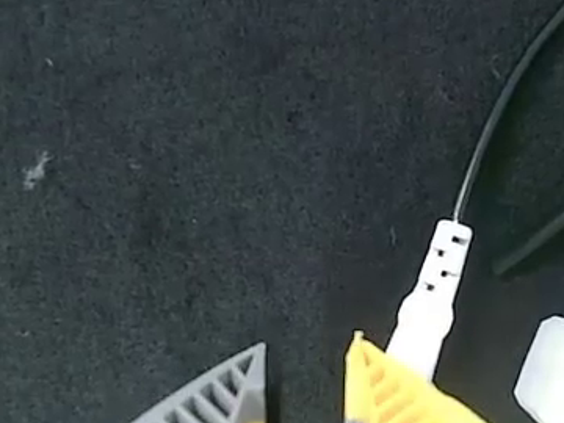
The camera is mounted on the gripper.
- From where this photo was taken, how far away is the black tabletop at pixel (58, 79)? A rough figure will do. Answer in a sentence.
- The z-distance from the camera to the black tabletop at pixel (58, 79) is 17cm.
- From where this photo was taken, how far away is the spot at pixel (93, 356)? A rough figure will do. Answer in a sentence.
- The z-distance from the camera to the spot at pixel (93, 356) is 17cm.
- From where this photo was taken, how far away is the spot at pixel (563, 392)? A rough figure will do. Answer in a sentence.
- The z-distance from the camera to the spot at pixel (563, 392) is 13cm.
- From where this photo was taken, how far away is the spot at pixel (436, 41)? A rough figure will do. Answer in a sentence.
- The z-distance from the camera to the spot at pixel (436, 41) is 16cm.
